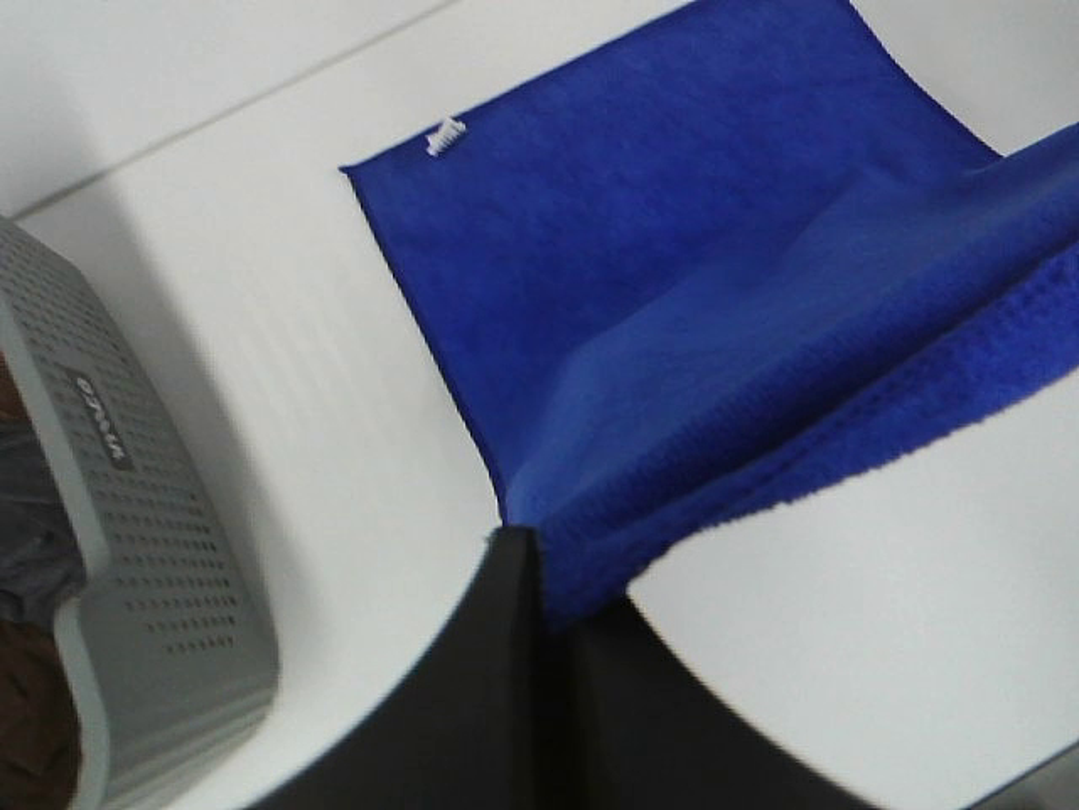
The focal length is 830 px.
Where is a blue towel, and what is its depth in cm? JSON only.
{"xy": [713, 270], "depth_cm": 49.4}
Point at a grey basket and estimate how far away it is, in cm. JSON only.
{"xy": [166, 645], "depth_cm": 33.8}
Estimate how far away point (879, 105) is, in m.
0.517
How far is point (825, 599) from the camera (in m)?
0.453
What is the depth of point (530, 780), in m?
0.062
